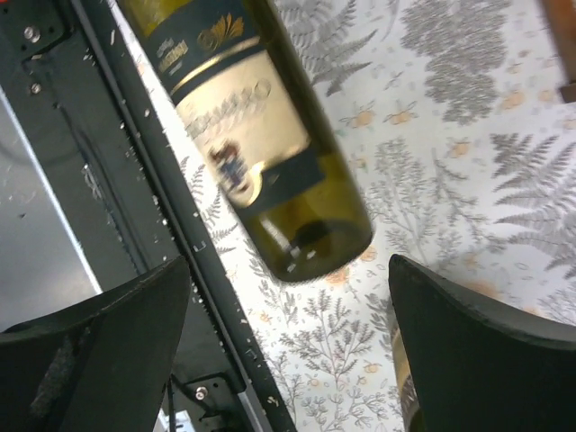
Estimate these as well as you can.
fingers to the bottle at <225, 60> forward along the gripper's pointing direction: 8.0 cm
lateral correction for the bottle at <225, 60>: left
